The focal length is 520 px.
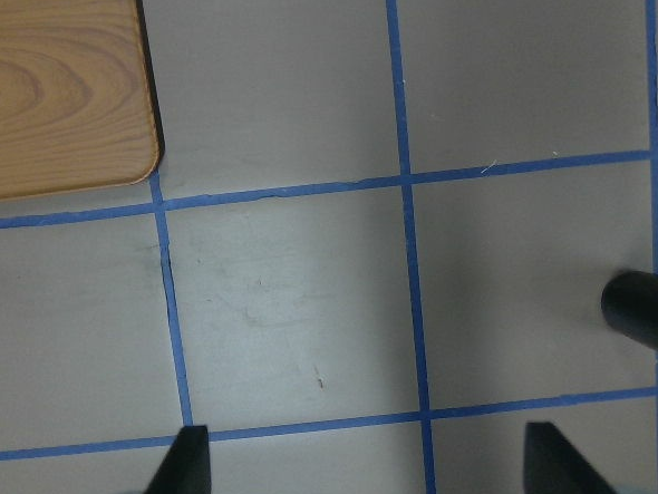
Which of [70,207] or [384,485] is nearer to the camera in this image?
[70,207]

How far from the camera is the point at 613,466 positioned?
1.753ft

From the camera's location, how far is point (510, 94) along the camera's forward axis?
1.610 ft

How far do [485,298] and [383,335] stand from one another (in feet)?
0.354

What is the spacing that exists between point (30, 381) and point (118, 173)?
0.232 metres

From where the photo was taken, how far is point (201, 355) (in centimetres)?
51.6

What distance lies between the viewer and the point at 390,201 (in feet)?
1.644

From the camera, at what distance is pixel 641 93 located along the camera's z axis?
49.2cm

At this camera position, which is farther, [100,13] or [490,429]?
[490,429]

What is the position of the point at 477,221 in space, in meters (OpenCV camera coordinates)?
(0.145, -0.025, 0.504)

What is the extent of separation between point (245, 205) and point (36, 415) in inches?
11.99

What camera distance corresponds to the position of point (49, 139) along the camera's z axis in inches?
19.20

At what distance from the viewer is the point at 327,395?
0.522 meters

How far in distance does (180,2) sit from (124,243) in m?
0.234

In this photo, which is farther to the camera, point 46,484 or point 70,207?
point 46,484

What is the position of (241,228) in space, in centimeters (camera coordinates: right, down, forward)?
(-8.5, -1.8, 50.2)

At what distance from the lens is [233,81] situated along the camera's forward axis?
487 millimetres

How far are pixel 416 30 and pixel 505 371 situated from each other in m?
0.345

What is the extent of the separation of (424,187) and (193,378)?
0.298 metres

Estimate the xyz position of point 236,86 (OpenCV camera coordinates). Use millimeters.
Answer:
(-87, -152, 487)

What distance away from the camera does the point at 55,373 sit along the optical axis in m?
0.517
